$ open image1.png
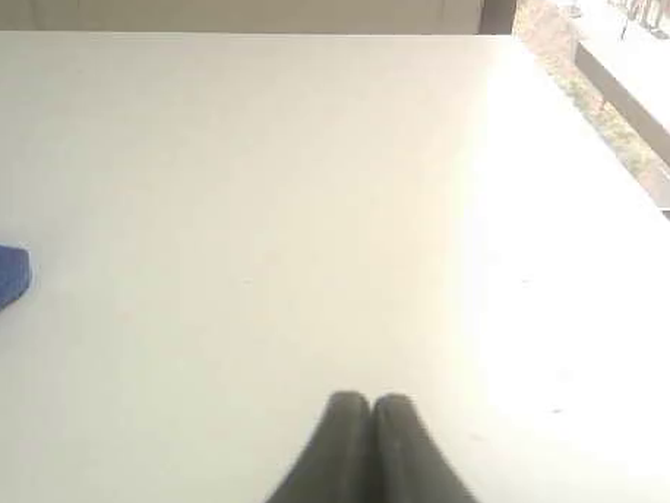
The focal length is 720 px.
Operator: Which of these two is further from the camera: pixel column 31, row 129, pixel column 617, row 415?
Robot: pixel column 31, row 129
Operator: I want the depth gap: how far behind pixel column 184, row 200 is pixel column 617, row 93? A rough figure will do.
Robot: 22 cm
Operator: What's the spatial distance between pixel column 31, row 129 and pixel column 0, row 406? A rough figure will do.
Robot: 26 cm
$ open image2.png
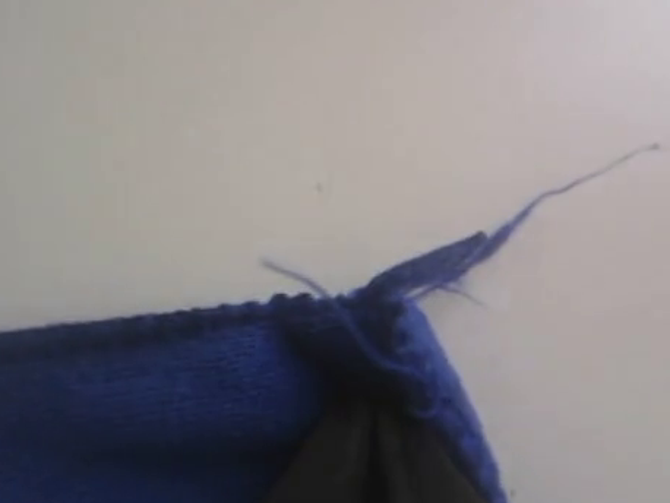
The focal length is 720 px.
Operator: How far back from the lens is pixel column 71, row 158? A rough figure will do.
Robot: 13 cm
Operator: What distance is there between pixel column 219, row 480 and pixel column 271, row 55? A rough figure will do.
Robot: 7 cm
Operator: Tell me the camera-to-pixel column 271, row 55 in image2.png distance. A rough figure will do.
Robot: 13 cm
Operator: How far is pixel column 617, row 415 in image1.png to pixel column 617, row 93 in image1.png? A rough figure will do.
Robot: 44 cm
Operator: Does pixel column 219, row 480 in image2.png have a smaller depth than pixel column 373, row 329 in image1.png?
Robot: yes
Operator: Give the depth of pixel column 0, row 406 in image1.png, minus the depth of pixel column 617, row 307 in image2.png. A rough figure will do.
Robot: 19 cm
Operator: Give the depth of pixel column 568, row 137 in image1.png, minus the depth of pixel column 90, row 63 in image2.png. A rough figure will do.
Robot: 40 cm
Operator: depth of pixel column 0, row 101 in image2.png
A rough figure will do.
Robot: 13 cm
